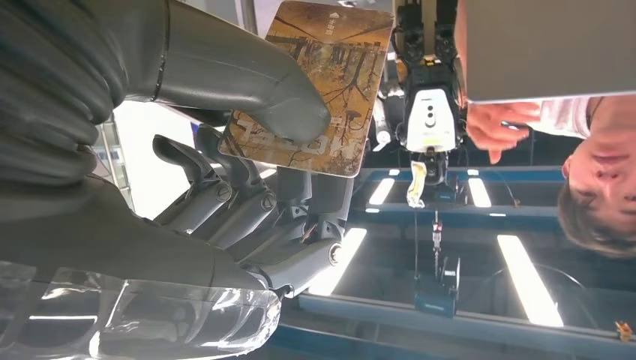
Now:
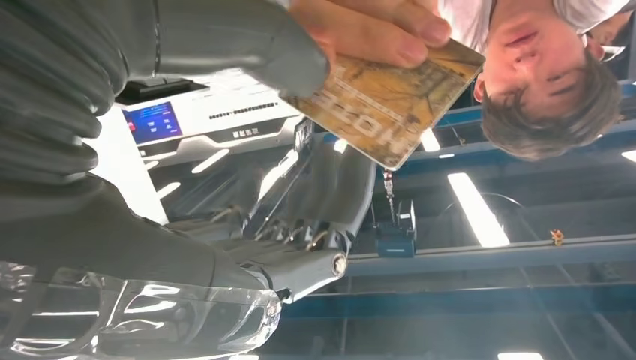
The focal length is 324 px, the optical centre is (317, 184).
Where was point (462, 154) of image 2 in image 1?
[515, 216]
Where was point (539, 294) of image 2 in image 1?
out of view
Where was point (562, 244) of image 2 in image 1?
[629, 341]
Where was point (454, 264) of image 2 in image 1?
[496, 335]
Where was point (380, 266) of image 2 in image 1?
[414, 320]
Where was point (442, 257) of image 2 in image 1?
[483, 325]
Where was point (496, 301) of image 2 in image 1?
out of view
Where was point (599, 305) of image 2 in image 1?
out of view
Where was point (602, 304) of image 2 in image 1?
out of view
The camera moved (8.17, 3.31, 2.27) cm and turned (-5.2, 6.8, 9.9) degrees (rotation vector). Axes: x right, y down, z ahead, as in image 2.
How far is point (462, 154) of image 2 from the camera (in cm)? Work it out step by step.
In image 1: (515, 216)
Lens distortion: small
Corrected for the turn = (515, 216) rotated by (5.2, -6.8, -9.9) degrees = (466, 156)
Shift in x = 466 - 462 = 4 px, too small to triangulate
Estimated depth ≈ 421.8 cm
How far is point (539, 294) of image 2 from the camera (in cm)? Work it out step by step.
In image 1: out of view, so can't triangulate
Estimated depth ≈ 188.5 cm
